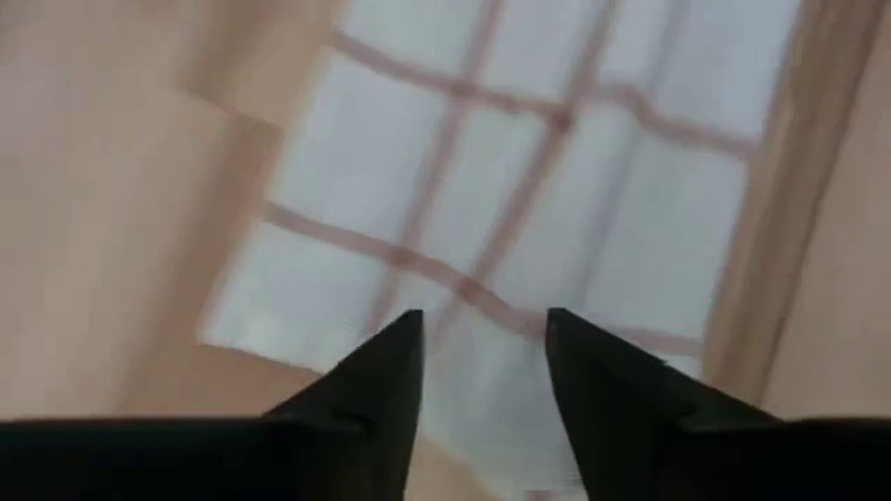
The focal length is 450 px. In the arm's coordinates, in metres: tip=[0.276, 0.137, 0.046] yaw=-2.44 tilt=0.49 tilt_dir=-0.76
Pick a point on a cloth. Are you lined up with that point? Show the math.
Cloth: at (508, 183)
Going straight down, the gripper lands at: (487, 328)
Offset right in the picture ≈ 0.008 m
Offset up in the picture ≈ 0.052 m
Picture right, in the arm's axes = (cos(yaw), sin(yaw)) = (cos(-2.44), sin(-2.44)) = (-0.764, -0.645)
Picture up, in the arm's axes = (-sin(yaw), cos(yaw)) = (0.645, -0.764)
Move = offset right × picture right + offset up × picture up = 0.008 × (-0.764, -0.645) + 0.052 × (0.645, -0.764) = (0.027, -0.045) m
New position = tip + move = (0.276, 0.137) + (0.027, -0.045) = (0.303, 0.092) m
Length of the move = √(0.027² + (-0.045)²) = 0.052 m
Lined up (within 0.02 m)? 0.052 ≥ 0.02, so no
